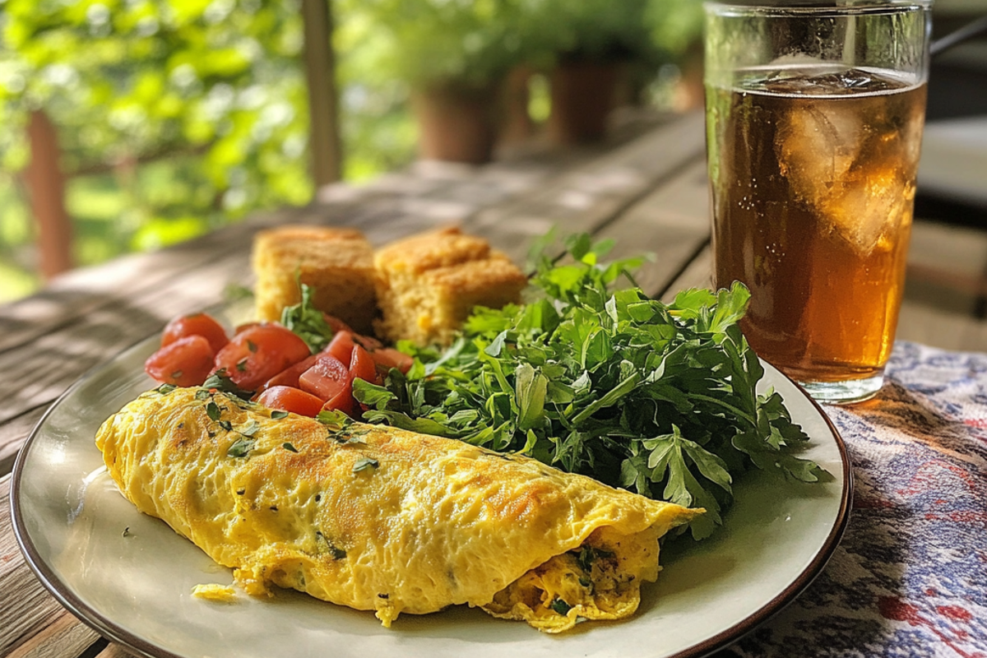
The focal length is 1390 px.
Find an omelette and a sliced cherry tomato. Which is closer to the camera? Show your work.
Omelette: pixel (382, 510), depth ~ 39.0 cm
Sliced cherry tomato: pixel (260, 354), depth ~ 49.0 cm
Depths: 39.0 < 49.0
Closer: omelette
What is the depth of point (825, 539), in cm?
37.7
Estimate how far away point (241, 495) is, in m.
0.40
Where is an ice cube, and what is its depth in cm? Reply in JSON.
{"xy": [834, 173], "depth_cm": 45.5}
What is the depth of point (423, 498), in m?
0.39
